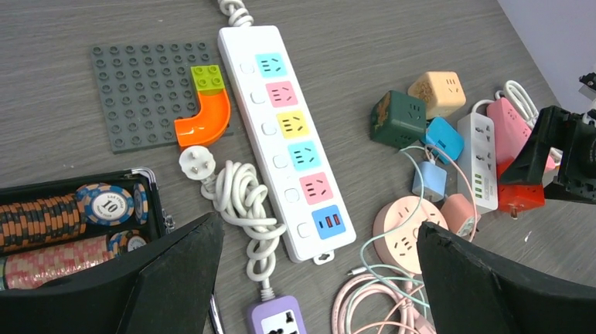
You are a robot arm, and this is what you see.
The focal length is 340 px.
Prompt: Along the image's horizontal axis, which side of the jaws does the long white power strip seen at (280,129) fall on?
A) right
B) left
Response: B) left

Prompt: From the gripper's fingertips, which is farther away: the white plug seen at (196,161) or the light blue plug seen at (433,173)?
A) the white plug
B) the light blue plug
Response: B) the light blue plug

